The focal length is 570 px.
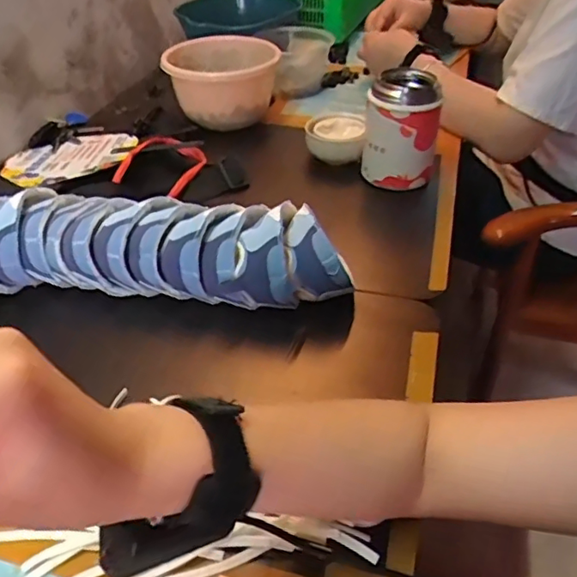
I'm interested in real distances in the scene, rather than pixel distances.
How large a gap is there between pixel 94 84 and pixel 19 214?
48.4cm

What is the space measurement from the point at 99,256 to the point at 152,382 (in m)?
0.144

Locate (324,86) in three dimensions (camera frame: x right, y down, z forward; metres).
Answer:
(0.069, -0.390, 1.101)

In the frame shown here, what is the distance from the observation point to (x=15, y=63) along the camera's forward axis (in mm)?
783

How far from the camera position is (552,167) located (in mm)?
933

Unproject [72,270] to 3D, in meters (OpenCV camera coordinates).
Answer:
(-0.216, -0.018, 0.569)

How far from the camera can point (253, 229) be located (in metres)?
0.545

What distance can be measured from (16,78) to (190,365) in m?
0.504

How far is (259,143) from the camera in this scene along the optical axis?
93.5cm

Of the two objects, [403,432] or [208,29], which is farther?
[208,29]

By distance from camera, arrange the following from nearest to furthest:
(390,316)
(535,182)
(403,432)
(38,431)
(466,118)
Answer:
(38,431) → (403,432) → (390,316) → (466,118) → (535,182)

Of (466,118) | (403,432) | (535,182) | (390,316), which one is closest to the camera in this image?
(403,432)

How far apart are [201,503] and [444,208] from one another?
766 mm

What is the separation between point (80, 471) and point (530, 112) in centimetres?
83.4

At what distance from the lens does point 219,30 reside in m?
1.060

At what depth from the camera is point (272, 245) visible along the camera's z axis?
1.751 feet

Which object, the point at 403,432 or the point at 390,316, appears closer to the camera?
the point at 403,432

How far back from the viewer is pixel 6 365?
0.188 meters

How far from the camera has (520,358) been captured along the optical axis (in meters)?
1.559

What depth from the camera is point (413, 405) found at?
377 mm

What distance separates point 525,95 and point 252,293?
0.557 m

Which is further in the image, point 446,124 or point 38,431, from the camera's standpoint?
point 446,124

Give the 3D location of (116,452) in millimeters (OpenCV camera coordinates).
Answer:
(-67, 64, 222)
